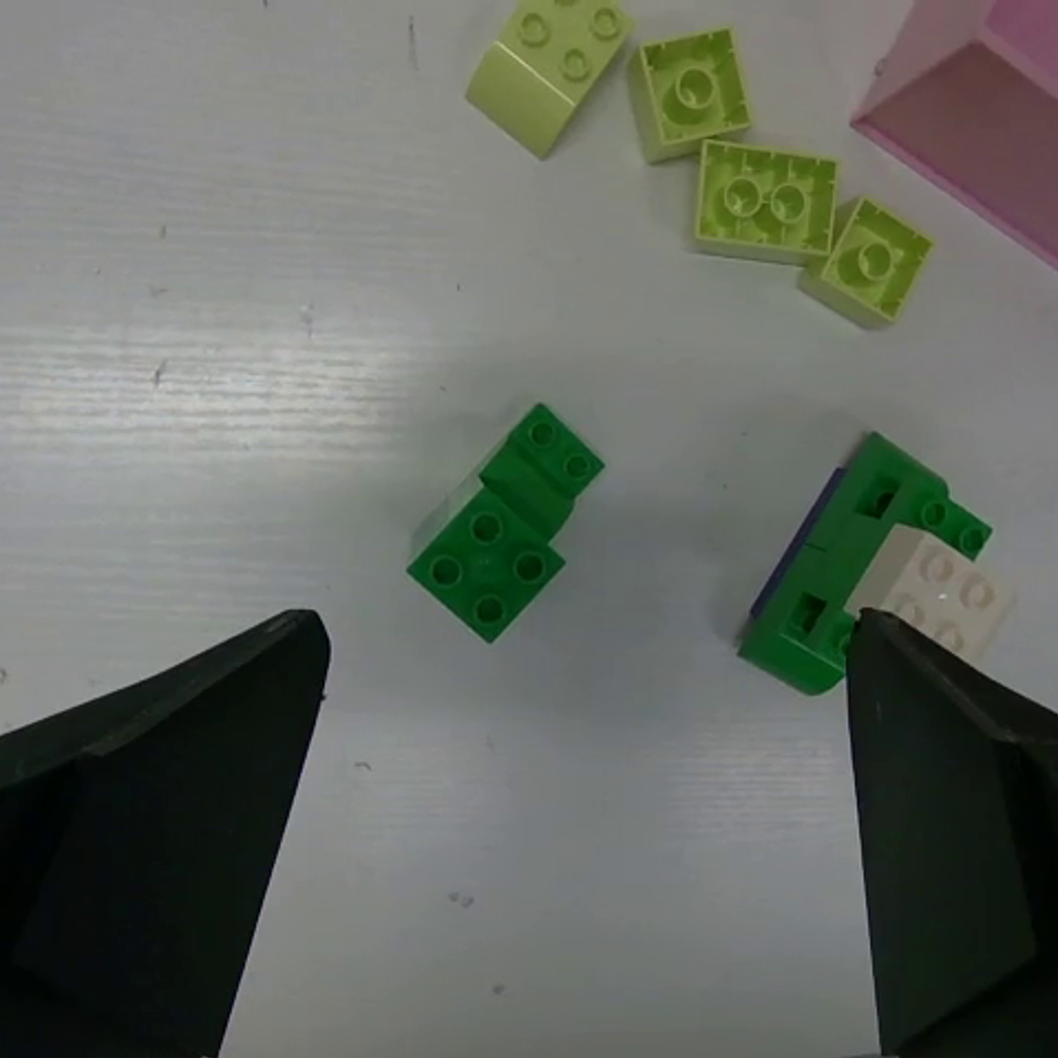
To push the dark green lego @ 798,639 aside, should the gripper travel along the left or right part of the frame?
right
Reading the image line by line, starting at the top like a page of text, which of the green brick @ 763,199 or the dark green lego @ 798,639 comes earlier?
the green brick
